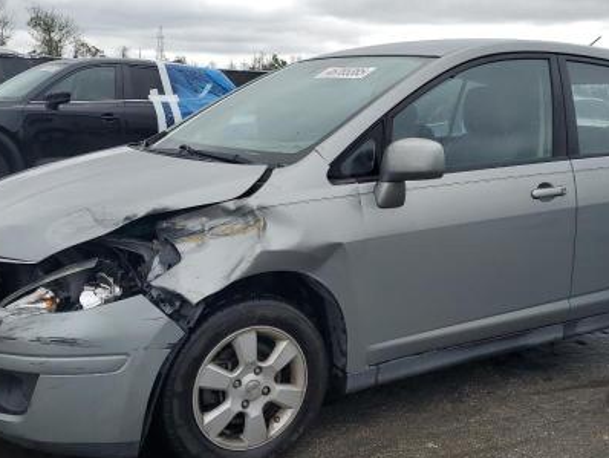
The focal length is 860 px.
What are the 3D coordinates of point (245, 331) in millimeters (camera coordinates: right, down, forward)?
(-220, 385, 3243)

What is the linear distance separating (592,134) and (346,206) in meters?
1.65

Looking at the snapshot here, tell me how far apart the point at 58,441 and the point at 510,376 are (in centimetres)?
249

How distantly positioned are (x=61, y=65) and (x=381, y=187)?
7.16 m

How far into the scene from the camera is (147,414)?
310 cm

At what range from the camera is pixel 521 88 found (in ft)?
13.8

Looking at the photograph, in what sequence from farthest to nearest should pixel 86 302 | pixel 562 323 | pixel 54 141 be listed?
pixel 54 141
pixel 562 323
pixel 86 302

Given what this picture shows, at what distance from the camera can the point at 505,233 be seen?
392cm

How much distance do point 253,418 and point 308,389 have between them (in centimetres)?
26

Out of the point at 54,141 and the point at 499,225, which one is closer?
the point at 499,225

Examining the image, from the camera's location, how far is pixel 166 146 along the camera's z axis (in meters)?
4.29

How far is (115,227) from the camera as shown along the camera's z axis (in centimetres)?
317

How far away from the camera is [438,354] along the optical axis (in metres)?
3.84

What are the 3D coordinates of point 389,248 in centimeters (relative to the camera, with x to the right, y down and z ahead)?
(35, 8, 356)

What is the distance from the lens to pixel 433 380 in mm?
4458

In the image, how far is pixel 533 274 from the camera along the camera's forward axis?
13.4 feet

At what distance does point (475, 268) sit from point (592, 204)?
2.74 ft

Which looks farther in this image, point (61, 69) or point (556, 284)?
point (61, 69)

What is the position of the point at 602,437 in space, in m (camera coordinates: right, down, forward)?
(1.34, 0.93, 3.79)

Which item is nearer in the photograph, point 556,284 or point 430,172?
point 430,172

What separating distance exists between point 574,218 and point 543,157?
1.10ft

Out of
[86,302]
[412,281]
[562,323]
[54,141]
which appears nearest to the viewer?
[86,302]

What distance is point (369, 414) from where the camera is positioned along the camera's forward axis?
4022 millimetres
